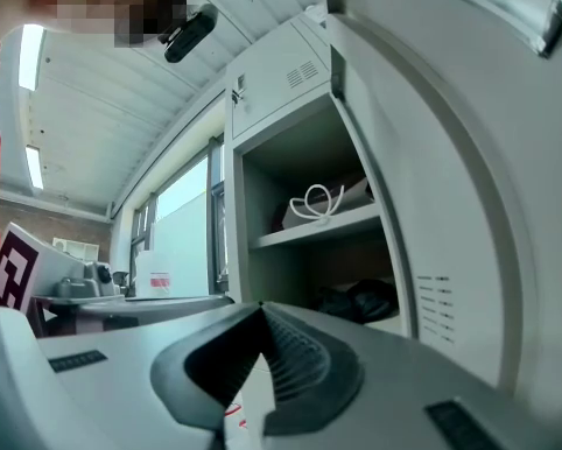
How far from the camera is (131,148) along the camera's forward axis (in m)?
1.78

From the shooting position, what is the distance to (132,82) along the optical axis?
3.342 ft

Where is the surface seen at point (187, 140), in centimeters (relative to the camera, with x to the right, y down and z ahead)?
(-103.3, -93.9, 166.0)

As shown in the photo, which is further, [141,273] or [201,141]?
[201,141]

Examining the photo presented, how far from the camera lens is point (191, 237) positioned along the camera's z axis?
168.3 centimetres

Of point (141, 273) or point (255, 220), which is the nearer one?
point (255, 220)

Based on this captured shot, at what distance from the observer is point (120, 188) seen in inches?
98.98

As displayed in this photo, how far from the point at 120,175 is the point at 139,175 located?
548 millimetres

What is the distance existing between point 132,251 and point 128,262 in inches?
9.66

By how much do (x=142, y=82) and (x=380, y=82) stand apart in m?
2.08

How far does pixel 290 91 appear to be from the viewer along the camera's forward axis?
314 mm

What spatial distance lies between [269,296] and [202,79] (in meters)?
1.95

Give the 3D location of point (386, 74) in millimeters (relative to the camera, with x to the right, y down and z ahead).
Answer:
(97, -131, 114)

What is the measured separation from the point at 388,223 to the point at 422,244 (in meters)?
0.05

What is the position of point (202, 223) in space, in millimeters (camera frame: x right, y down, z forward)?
(-768, -12, 1616)

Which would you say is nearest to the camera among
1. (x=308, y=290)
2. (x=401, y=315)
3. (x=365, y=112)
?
(x=401, y=315)

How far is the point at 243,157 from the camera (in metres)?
0.40

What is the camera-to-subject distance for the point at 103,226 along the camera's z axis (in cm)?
283.0

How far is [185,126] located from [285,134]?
5.994 ft

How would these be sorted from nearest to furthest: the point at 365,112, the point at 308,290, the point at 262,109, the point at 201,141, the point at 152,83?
the point at 365,112, the point at 262,109, the point at 308,290, the point at 152,83, the point at 201,141

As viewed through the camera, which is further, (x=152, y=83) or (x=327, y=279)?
(x=152, y=83)

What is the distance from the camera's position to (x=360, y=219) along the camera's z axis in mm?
270

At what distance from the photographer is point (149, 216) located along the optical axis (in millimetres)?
2400
